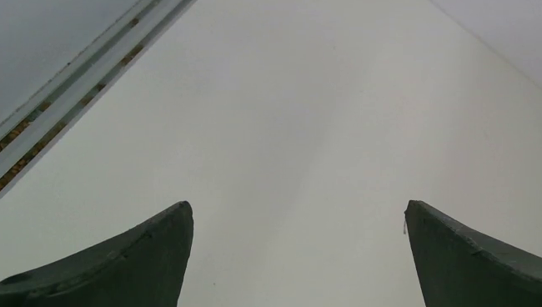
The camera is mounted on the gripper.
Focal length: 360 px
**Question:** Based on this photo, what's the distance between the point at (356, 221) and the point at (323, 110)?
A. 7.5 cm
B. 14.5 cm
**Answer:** B.

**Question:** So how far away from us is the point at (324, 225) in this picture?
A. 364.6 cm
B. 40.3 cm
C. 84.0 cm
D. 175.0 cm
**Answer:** B.

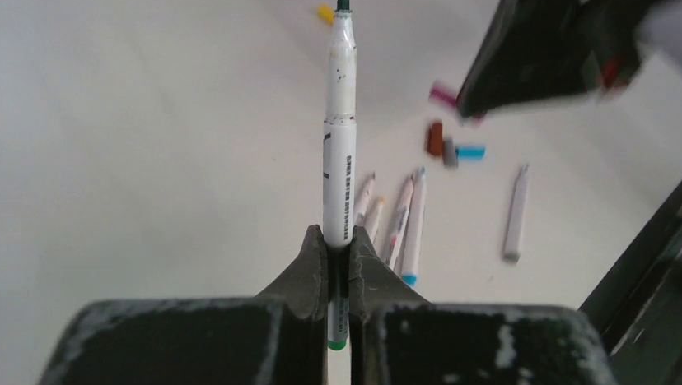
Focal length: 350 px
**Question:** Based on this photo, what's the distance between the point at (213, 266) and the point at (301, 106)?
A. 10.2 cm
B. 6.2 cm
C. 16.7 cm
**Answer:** C.

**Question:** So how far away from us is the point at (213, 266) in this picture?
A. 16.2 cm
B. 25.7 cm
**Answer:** B.

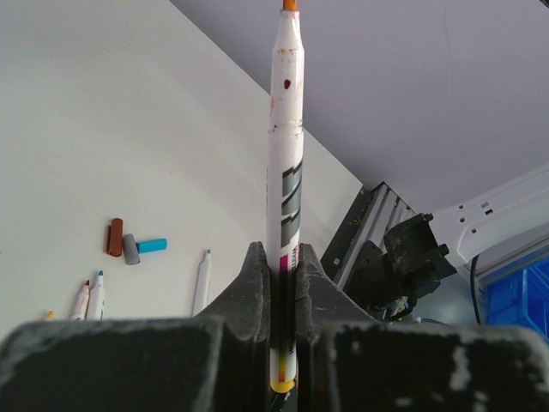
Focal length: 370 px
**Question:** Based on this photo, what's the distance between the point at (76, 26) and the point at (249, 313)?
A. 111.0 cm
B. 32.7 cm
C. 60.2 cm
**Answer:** C.

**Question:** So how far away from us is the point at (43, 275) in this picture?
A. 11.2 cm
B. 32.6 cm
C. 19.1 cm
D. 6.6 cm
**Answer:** B.

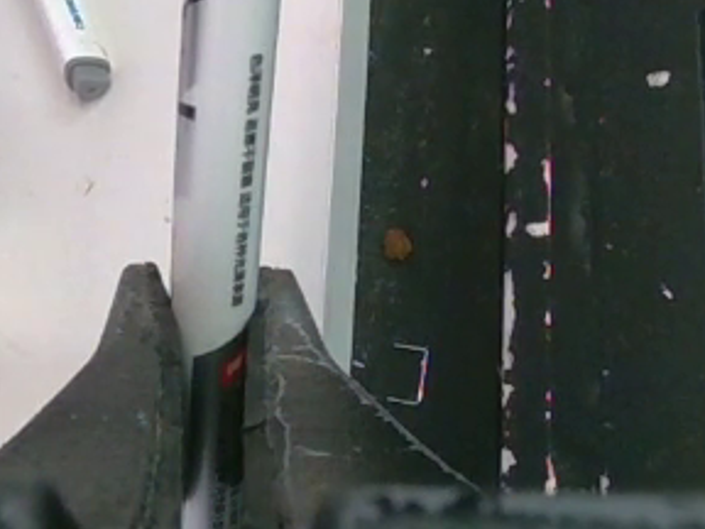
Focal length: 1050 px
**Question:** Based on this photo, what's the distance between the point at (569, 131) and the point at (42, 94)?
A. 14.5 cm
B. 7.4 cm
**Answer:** A.

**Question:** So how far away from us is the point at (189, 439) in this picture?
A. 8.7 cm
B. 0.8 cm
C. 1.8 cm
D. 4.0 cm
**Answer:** A.

